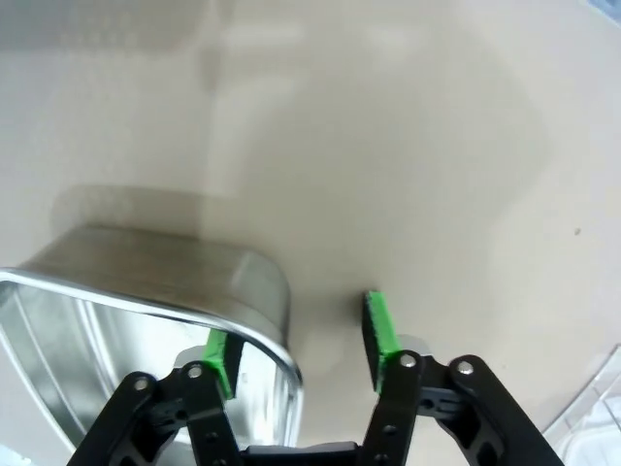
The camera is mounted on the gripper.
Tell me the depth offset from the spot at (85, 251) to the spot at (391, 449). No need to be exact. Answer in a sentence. Depth difference is -4 cm.
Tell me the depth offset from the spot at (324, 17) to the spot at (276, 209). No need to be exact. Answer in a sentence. Depth difference is 3 cm.
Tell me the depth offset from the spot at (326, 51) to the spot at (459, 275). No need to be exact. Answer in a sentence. Depth difference is 3 cm.
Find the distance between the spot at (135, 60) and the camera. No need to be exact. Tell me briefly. 10 cm, roughly.
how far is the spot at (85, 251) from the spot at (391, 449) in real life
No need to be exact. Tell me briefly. 12 cm
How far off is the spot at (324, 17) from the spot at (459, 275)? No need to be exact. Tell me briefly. 11 cm or so.
